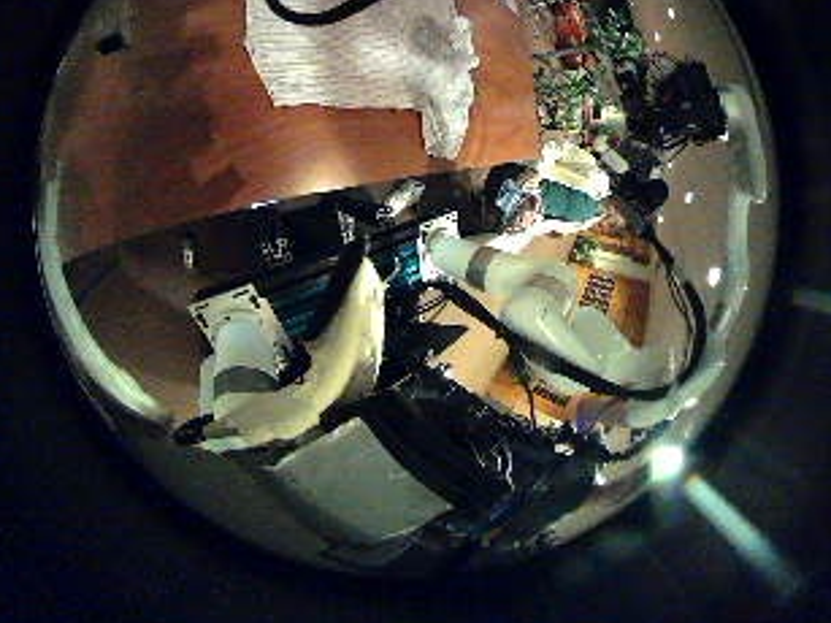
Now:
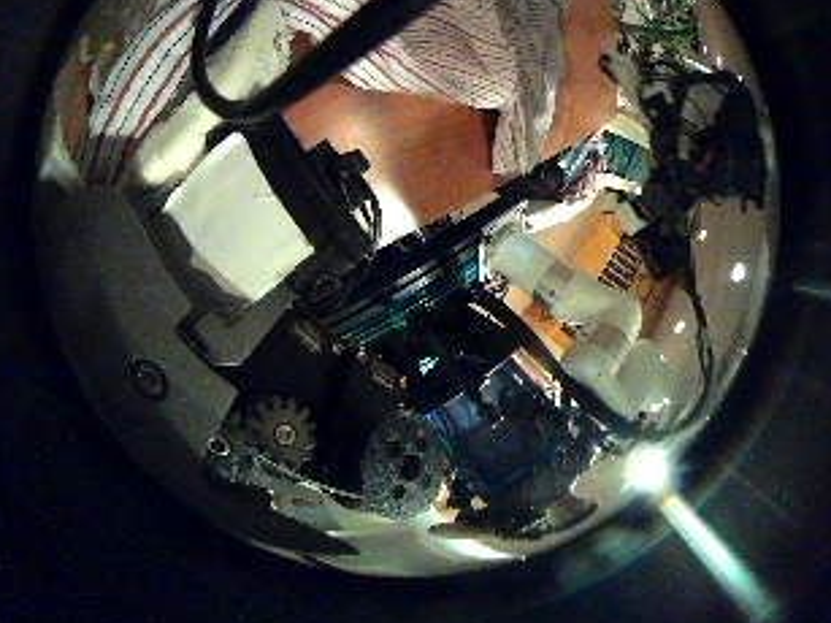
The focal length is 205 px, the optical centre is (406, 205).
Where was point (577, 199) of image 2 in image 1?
[517, 231]
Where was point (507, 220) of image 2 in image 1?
[440, 224]
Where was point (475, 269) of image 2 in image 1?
[416, 265]
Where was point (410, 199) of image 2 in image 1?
[357, 160]
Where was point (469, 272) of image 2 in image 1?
[411, 268]
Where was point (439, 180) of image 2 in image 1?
[377, 154]
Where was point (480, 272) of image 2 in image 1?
[421, 272]
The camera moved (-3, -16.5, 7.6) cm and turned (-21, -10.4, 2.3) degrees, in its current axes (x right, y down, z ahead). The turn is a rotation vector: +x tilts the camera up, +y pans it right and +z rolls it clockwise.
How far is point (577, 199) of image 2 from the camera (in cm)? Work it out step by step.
Same point in image 1: (517, 231)
Lens distortion: too large to triangulate
Estimated depth ~ 62.8 cm
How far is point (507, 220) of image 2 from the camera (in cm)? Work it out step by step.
Same point in image 1: (440, 224)
Lens distortion: small
Without the rotation = (440, 224) rotated by (21, 10.4, -2.3) degrees = (482, 144)
Parallax in y = 144 - 220 = -76 px
Pixels from centre = 144 - 205 = -61 px
Depth = (focal length * move down - pixels from centre * move ahead) / parallax = (205 * (-16.5) - (-61) * 7.6) / (-76) = (-3382.5 - (-463.6)) / (-76) = -2918.9 / (-76) = 38.4 cm
